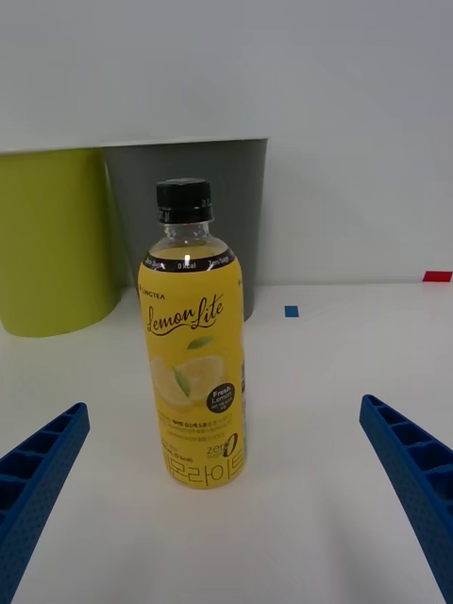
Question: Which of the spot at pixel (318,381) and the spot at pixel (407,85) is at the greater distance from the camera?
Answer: The spot at pixel (407,85), I'd say.

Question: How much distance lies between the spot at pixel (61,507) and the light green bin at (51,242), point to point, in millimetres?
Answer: Best guess: 296 millimeters.

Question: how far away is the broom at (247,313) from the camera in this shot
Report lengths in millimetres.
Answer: I don't see the broom anywhere in the frame.

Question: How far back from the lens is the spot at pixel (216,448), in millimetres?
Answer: The depth is 243 millimeters.

